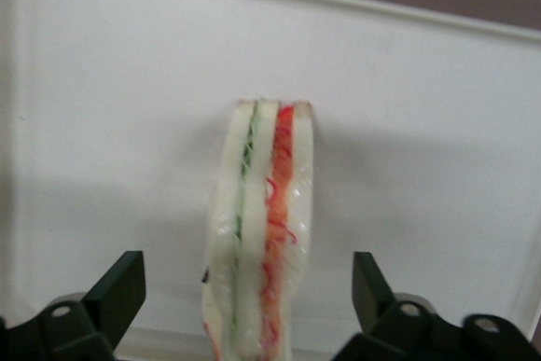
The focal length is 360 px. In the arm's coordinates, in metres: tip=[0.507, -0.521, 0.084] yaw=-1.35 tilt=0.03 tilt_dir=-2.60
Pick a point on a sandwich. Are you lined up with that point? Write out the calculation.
Sandwich: pixel (263, 220)
Spot straight below the gripper: (252, 251)
Error right in the image ~ 0.005 m
Error up in the image ~ 0.013 m
Image right, in the arm's axes = (cos(yaw), sin(yaw)) = (cos(-1.35), sin(-1.35)) = (0.219, -0.976)
Image up, in the arm's axes = (-sin(yaw), cos(yaw)) = (0.976, 0.219)
Move = error right * image right + error up * image up = 0.005 * (0.219, -0.976) + 0.013 * (0.976, 0.219) = (0.014, -0.002) m
Target = tip + move = (0.507, -0.521) + (0.014, -0.002) = (0.521, -0.523) m
Distance to move = sqrt(0.014**2 + (-0.002)**2) = 0.014 m
Lined up (within 0.02 m)? 0.014 < 0.02, so yes
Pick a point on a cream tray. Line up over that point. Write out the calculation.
Cream tray: pixel (117, 101)
Spot straight below the gripper: (252, 251)
Error right in the image ~ -0.086 m
Error up in the image ~ 0.065 m
Image right, in the arm's axes = (cos(yaw), sin(yaw)) = (cos(-1.35), sin(-1.35)) = (0.219, -0.976)
Image up, in the arm's axes = (-sin(yaw), cos(yaw)) = (0.976, 0.219)
Move = error right * image right + error up * image up = -0.086 * (0.219, -0.976) + 0.065 * (0.976, 0.219) = (0.045, 0.098) m
Target = tip + move = (0.507, -0.521) + (0.045, 0.098) = (0.552, -0.423) m
Distance to move = sqrt(0.045**2 + 0.098**2) = 0.108 m
Already lined up (within 0.02 m)? 0.108 >= 0.02, so no
